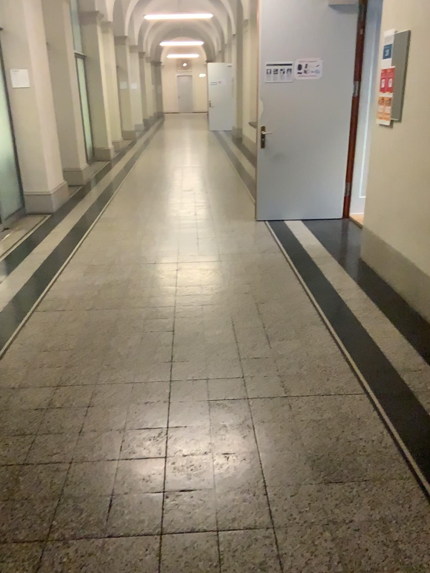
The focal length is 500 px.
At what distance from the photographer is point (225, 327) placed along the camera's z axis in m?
3.30

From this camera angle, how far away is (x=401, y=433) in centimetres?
227

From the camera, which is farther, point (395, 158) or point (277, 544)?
point (395, 158)

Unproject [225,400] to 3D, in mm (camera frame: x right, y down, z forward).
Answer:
(54, 578, 2540)

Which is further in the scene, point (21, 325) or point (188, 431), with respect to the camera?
point (21, 325)

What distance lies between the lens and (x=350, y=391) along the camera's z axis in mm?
2600

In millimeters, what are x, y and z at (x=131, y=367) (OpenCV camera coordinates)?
(-475, 462, 2852)

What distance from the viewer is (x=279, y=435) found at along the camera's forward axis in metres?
2.28

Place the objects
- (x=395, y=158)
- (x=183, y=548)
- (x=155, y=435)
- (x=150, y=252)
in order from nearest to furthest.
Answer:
(x=183, y=548), (x=155, y=435), (x=395, y=158), (x=150, y=252)

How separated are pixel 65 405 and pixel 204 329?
3.49ft

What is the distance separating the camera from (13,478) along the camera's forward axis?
2.06 m

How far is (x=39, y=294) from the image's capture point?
3.89 meters

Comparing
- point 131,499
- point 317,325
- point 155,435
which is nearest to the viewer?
point 131,499

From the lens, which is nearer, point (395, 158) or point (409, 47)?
point (409, 47)

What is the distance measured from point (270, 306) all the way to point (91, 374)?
1.40 m

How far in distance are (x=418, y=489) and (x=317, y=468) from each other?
390 millimetres

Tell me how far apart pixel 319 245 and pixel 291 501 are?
3.34 meters

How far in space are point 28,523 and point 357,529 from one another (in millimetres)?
1189

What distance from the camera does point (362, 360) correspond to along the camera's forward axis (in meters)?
2.88

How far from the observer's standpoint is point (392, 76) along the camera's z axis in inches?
145

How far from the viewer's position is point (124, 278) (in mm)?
4172

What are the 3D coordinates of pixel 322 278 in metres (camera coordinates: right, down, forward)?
(0.88, -0.07, 4.09)

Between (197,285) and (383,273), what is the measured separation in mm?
1511
